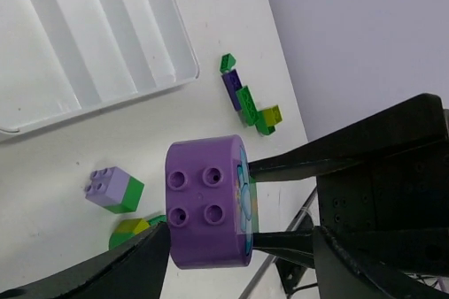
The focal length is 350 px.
1. If you counted objects on each side of the photo's vertical midline, which side's count, left or right, would include the purple brick at x=106, y=190?
Left
2. Is the purple brick at x=106, y=190 more or less of a hazard to an arm working on the left side of the view than to one on the right?
More
